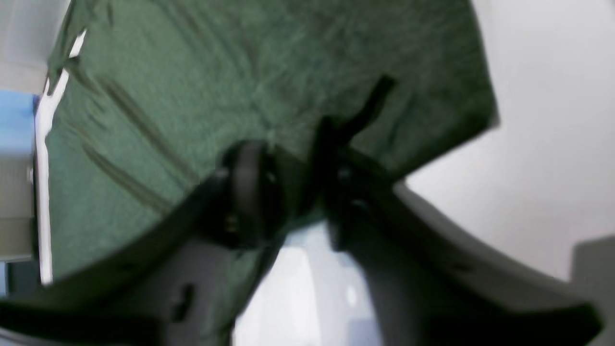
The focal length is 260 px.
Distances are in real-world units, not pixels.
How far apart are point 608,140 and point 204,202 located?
0.131m

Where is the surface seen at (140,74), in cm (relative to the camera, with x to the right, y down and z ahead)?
(-17.4, -10.5, 27.7)

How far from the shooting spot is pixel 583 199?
0.283ft

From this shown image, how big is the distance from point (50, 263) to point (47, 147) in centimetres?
25.0

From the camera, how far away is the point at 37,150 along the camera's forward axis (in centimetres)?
63.0

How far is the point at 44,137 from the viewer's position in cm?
57.6

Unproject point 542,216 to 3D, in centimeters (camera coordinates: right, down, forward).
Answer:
(8.3, 1.5, 9.1)

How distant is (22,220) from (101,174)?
492 mm

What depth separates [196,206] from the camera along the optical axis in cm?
7.9

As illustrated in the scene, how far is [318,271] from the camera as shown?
0.145m

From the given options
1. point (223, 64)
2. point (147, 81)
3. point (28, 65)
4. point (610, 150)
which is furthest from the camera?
point (28, 65)

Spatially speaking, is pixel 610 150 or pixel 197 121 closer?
pixel 610 150

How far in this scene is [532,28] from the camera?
9.6 centimetres

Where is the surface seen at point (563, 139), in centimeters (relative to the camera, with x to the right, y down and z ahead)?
(9.0, -1.2, 9.0)

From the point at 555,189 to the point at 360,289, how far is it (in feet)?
0.290

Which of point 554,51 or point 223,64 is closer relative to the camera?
point 554,51

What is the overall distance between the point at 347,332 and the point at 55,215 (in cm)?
59.0

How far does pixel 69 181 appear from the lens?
17.25 inches

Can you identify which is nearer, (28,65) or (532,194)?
(532,194)

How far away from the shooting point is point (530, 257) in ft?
0.300

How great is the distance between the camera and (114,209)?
31.5 cm

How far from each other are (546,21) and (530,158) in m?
0.050

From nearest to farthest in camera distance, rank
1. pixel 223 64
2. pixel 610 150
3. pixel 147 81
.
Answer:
1. pixel 610 150
2. pixel 223 64
3. pixel 147 81
